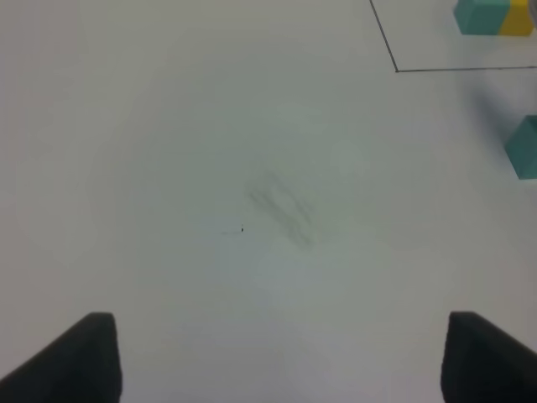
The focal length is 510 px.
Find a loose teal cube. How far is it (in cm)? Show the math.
Position in the image: (524, 147)
Opposite edges: (520, 122), (520, 179)
Apparent size = 179 - 122 = 57 px
Real size ≈ 4.8 cm
Depth = focal length × real size / apparent size = 510 × 4.8 / 57 = 42.9 cm
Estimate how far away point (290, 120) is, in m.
0.475
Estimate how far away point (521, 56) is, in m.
0.546
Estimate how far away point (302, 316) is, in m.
0.366
